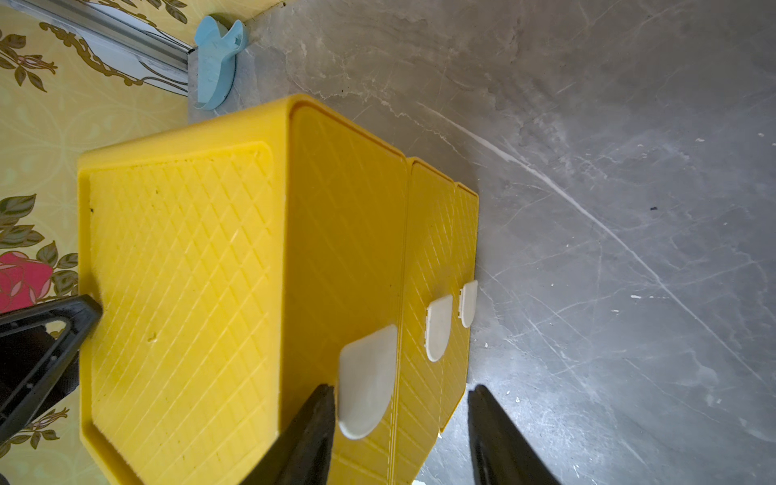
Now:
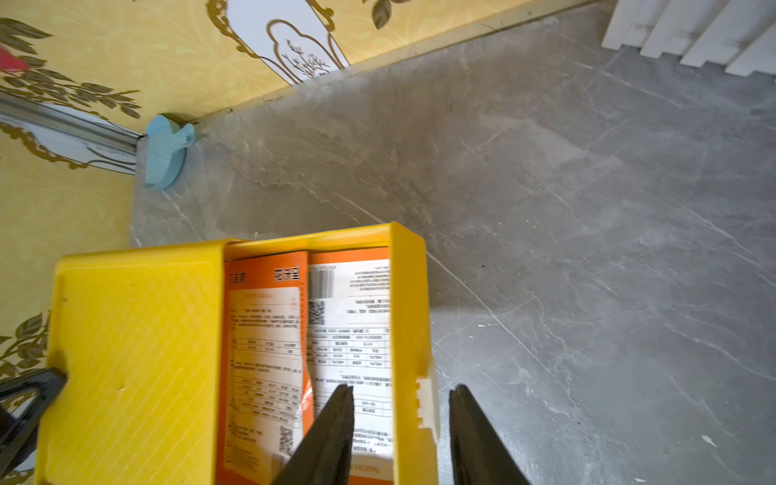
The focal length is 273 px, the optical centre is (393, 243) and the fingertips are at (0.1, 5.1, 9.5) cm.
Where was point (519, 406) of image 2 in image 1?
[689, 417]
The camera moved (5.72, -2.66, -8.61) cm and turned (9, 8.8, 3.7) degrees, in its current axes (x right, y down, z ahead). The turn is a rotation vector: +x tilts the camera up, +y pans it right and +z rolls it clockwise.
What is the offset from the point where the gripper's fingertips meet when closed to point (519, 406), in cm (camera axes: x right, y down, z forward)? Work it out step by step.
Same point in image 1: (689, 417)
Lens distortion: small
Corrected for the turn = (689, 417) rotated by (-9, -8.8, -3.7) degrees = (645, 433)
Shift in x = 645 − 519 = 126 px
Pixels from centre = 645 − 393 = 252 px
Depth = (focal length × move right − pixels from centre × move ahead) ÷ shift = (273 × 5.72 − 252 × (-8.61)) ÷ 126 = (1561.56 − (-2169.72)) ÷ 126 = 3731.28 ÷ 126 = 29.6 cm
Right of the camera ≈ 13.5 cm
Down from the camera ≈ 16.5 cm
From the fingertips = (right, down, depth) − fingertips = (13.5, 16.5, 29.6) − (0.1, 5.1, 9.5) = (13.4, 11.4, 20.1) cm
Would closing now pinch that exact spot? no
